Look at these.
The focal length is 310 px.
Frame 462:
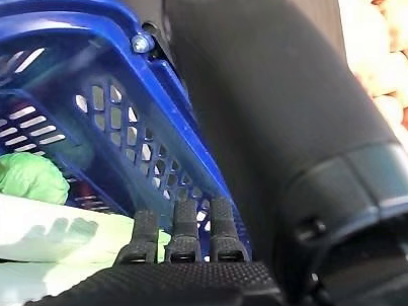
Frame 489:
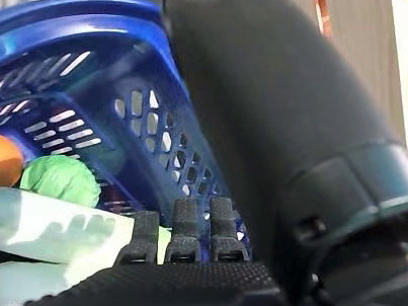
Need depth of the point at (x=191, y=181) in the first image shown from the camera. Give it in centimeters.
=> Depth: 38.1 centimetres.
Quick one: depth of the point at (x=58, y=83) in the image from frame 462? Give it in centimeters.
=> 31.9 centimetres or so.
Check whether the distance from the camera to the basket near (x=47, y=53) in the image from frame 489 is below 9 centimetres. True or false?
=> False.
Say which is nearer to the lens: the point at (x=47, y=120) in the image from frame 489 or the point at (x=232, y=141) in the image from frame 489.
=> The point at (x=232, y=141) in the image from frame 489 is in front.
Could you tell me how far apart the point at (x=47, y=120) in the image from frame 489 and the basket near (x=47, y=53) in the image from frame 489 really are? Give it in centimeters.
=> roughly 18.6 centimetres
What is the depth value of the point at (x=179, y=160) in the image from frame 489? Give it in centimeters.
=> I'd estimate 36.3 centimetres.
